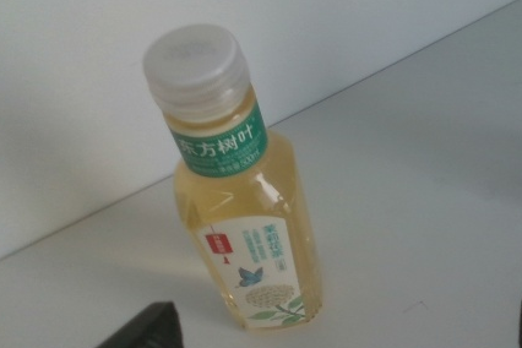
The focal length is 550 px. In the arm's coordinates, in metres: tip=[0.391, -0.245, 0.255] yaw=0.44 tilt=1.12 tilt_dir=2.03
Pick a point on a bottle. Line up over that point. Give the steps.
Bottle: pixel (238, 189)
Where the gripper would land: below the picture
Offset right in the picture ≈ -0.053 m
Offset up in the picture ≈ 0.112 m
Picture right, in the arm's axes = (cos(yaw), sin(yaw)) = (cos(0.44), sin(0.44)) = (0.905, 0.426)
Picture up, in the arm's axes = (-sin(yaw), cos(yaw)) = (-0.426, 0.905)
Move = offset right × picture right + offset up × picture up = -0.053 × (0.905, 0.426) + 0.112 × (-0.426, 0.905) = (-0.096, 0.079) m
Target = tip + move = (0.391, -0.245) + (-0.096, 0.079) = (0.295, -0.166) m
Distance to move = √((-0.096)² + 0.079²) = 0.124 m
Lined up already (within 0.02 m)? 0.124 ≥ 0.02, so no
